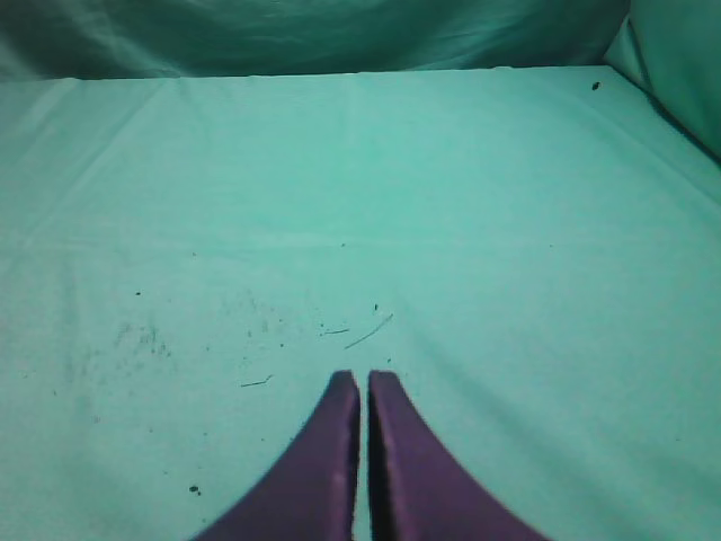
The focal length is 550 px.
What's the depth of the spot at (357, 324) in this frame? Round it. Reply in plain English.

Roughly 33 cm from the viewpoint.

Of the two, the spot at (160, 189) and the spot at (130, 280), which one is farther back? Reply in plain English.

My answer is the spot at (160, 189).

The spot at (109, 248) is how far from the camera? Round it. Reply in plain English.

The spot at (109, 248) sits about 40 cm away.

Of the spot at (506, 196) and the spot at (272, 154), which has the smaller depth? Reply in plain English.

The spot at (506, 196), by the look of it.

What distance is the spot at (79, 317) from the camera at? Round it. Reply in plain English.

Approximately 35 cm.

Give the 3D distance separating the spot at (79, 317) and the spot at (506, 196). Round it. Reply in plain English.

The distance is about 31 cm.

